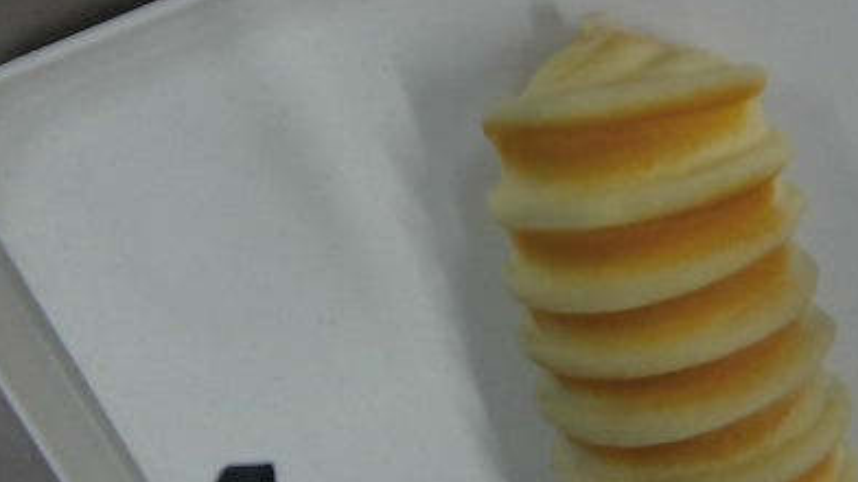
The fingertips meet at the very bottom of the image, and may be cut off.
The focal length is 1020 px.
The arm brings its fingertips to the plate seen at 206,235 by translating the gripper 81mm left, 21mm up and 77mm forward.
